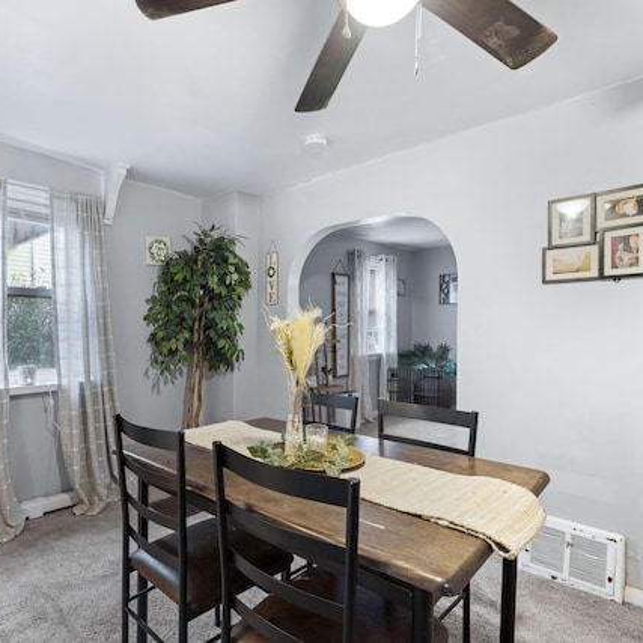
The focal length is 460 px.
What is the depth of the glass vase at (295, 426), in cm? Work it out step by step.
Edge pixels: (294, 385), (293, 457)
Real size ≈ 26.5 cm
Size in pixels = √((294 − 293)² + (457 − 385)²) = 72 px
Distance from the camera = focal length × real size ÷ size in pixels = 460 × 26.5 ÷ 72 = 169.3 cm
